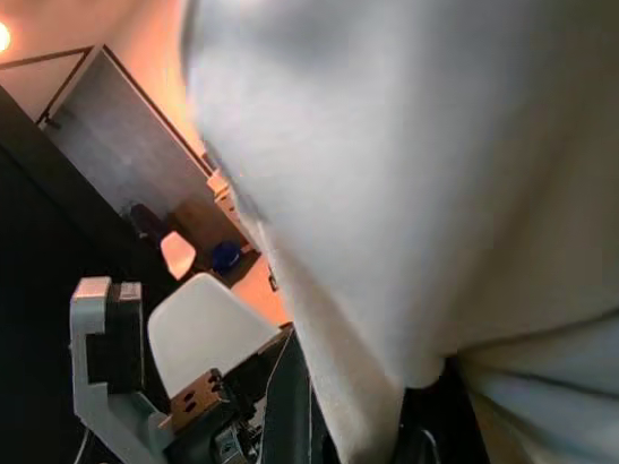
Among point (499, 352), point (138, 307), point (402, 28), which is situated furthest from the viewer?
point (138, 307)

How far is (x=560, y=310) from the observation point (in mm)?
63

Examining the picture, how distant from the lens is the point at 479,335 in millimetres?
68

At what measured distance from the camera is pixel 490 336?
0.068m

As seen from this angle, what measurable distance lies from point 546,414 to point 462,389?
0.012m

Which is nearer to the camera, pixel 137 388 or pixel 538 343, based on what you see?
pixel 538 343

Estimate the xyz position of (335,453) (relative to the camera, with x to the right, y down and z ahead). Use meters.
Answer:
(0.004, 0.033, 0.070)

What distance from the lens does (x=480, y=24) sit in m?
0.047

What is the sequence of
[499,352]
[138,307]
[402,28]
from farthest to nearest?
[138,307], [499,352], [402,28]

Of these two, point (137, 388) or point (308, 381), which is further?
point (137, 388)

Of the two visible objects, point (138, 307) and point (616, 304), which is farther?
point (138, 307)

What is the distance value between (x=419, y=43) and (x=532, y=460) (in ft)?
0.218

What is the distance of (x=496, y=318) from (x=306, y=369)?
0.098 ft

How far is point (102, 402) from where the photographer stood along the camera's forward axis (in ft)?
0.599

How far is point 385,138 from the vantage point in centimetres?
5.3

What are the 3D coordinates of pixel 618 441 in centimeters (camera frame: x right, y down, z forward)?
(4.4, 3.0, 6.5)

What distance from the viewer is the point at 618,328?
62mm

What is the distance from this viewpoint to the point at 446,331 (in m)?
0.063

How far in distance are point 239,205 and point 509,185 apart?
1.41 inches

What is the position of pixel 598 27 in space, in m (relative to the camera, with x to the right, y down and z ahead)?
(0.030, -0.022, 0.048)

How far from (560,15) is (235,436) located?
0.198 metres

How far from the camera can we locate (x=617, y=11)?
0.047 meters

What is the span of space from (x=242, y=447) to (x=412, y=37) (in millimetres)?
192
